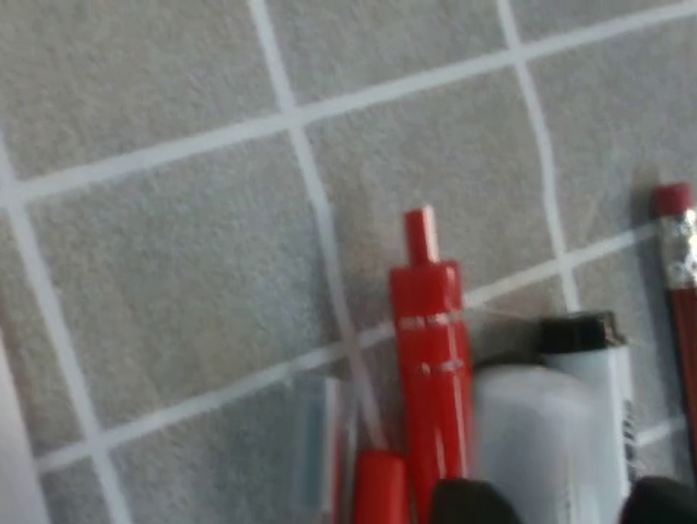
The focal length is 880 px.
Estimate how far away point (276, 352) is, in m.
0.138
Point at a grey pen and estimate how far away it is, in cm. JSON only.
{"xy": [317, 495], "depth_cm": 13.9}
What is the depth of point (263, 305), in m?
0.136
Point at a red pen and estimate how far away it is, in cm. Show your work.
Position in the image: (433, 358)
Edge pixels: (400, 372), (469, 365)
Size in pixels = √((469 - 400)² + (372 - 365)²) = 69 px
Real size ≈ 1.1 cm
Depth = focal length × real size / size in pixels = 880 × 1.1 / 69 = 14.0 cm
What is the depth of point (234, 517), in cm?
13.7
